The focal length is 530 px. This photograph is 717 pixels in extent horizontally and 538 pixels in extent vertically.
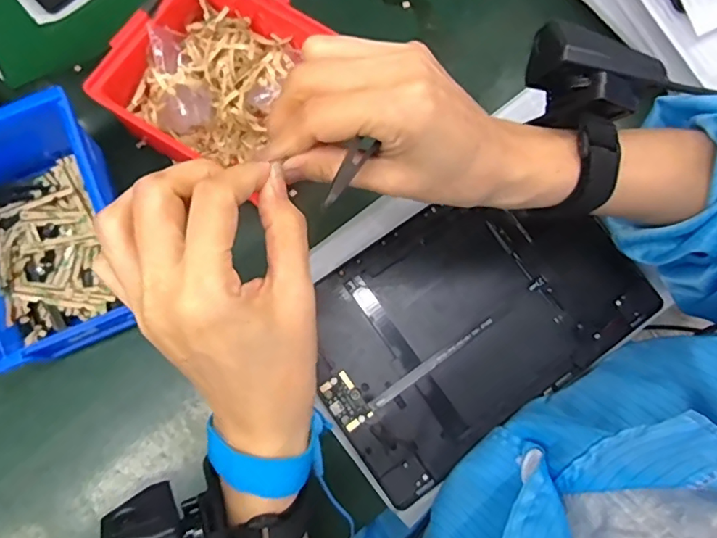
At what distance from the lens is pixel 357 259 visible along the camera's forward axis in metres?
0.377

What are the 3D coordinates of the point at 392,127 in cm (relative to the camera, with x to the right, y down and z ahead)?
(1.4, -5.9, 22.4)

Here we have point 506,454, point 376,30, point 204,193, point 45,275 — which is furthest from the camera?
point 376,30

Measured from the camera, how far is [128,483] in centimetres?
34.1

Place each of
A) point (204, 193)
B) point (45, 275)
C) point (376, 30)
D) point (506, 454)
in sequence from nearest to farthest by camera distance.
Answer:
point (204, 193) < point (506, 454) < point (45, 275) < point (376, 30)

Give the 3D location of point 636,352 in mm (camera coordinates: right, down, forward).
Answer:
(163, 49, 311)

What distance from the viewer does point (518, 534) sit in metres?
0.226

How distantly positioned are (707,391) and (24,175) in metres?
0.433

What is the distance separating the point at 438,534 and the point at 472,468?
5.0 centimetres

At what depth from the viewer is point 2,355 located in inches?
12.68

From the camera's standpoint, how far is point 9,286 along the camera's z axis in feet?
1.124

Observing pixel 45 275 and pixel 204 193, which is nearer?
pixel 204 193

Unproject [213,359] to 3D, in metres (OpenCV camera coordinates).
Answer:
(-0.058, 0.036, 0.212)

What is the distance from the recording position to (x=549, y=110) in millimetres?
296

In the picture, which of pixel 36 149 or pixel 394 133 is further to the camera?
pixel 36 149

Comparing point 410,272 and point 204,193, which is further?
point 410,272

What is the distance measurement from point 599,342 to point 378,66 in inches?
10.02

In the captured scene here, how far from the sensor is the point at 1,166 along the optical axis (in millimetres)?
365

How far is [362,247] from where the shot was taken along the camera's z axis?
377 mm

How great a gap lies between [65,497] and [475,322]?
0.965 ft

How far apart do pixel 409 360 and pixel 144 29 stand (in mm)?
279

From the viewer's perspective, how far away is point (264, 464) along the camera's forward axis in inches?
9.16

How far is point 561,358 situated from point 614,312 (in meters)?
0.050
